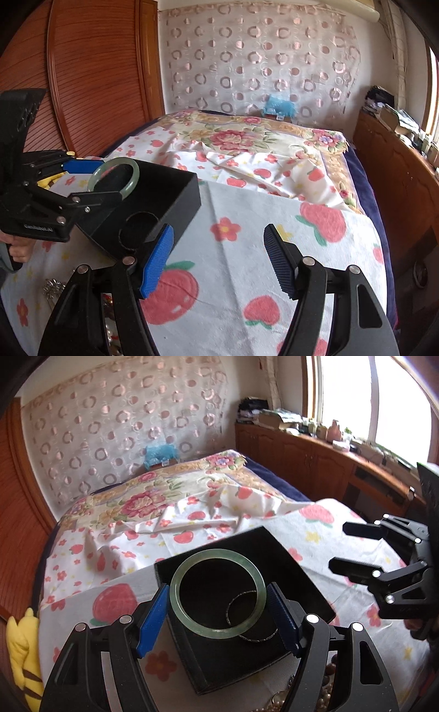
Prompt: Camera distance of the point at (136, 454)?
Response: 1.50 m

Prompt: Find the distance between the point at (124, 416) and the camera.
Response: 1.14 m

Prompt: Next: the open black box at pixel (247, 603) or the point at (76, 505), which is closer to the camera?
Response: the open black box at pixel (247, 603)

